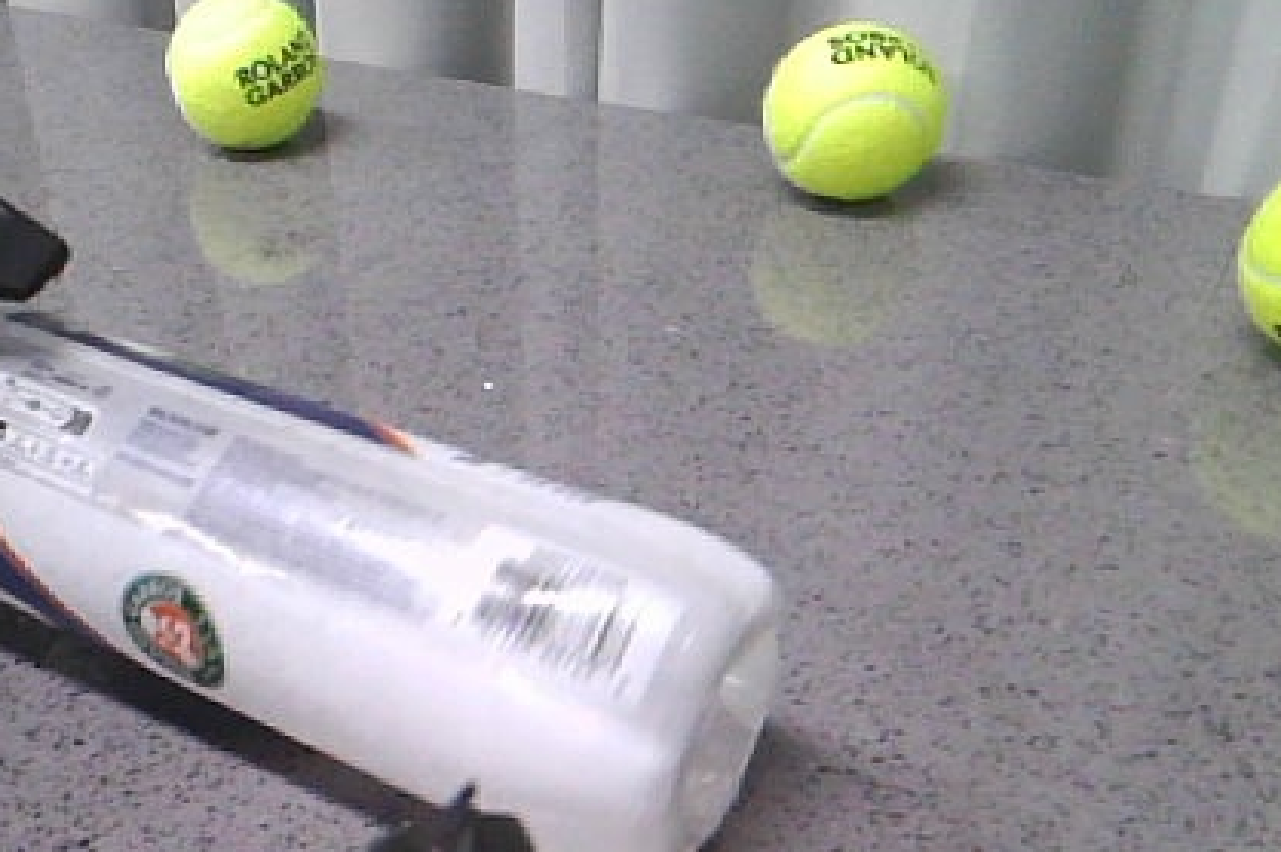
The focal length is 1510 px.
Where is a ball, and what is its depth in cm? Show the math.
Position in the image: (856, 99)
Edge pixels: (792, 49), (914, 171)
Size in the image = √((914 − 792)² + (171 − 49)²) = 173 px
Physical size ≈ 6.6 cm
Distance = focal length × physical size / size in the image = 1510 × 6.6 / 173 = 57.6 cm
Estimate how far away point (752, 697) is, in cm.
30.8
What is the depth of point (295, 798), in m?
0.345
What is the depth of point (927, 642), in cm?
38.2
